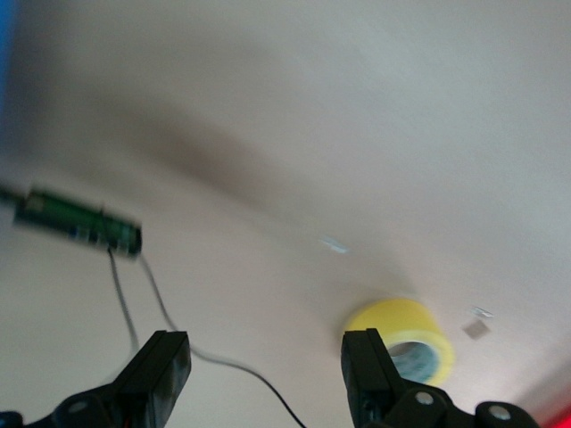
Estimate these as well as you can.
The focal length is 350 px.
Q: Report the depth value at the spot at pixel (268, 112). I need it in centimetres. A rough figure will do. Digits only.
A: 29
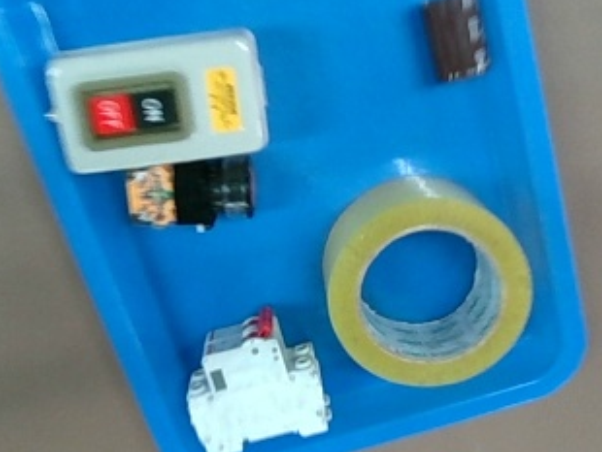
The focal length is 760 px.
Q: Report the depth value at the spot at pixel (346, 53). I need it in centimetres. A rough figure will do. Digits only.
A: 41
